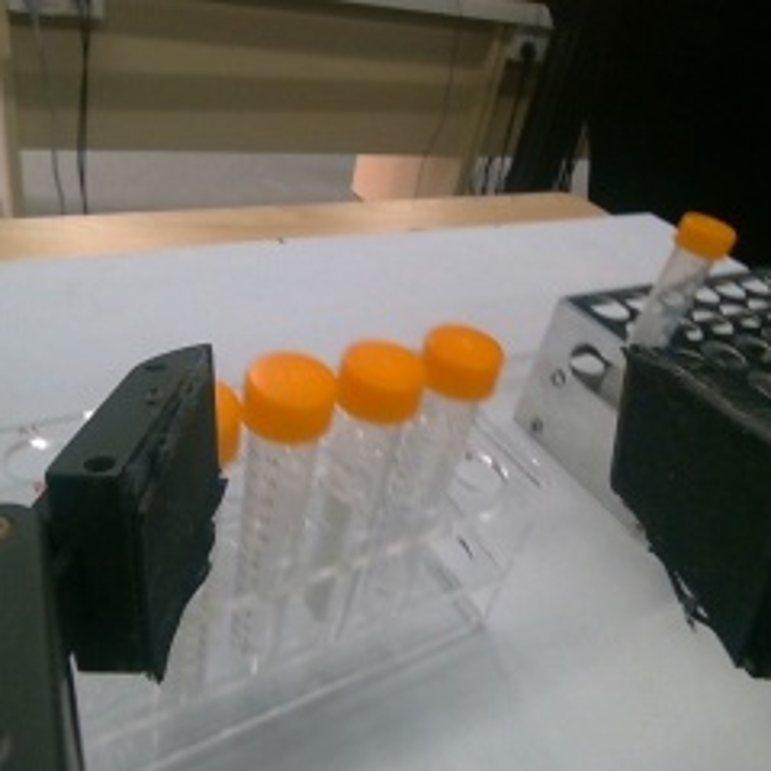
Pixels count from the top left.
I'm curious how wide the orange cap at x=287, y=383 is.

0.02 m

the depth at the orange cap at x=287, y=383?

0.15 m

